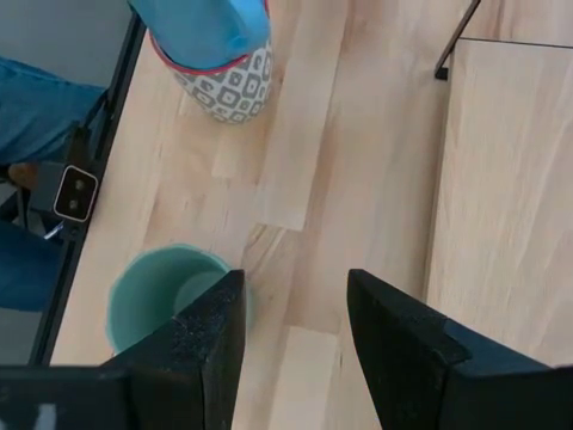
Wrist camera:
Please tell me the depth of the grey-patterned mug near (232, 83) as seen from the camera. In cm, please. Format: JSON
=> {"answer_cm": 26.6}
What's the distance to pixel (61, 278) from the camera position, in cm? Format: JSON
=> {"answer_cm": 34.2}
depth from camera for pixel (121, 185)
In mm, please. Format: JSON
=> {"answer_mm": 354}
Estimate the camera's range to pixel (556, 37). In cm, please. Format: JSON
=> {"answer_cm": 35.4}
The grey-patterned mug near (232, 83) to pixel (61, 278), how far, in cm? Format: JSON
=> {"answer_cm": 23.9}
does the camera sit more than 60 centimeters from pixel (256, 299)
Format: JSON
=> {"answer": false}
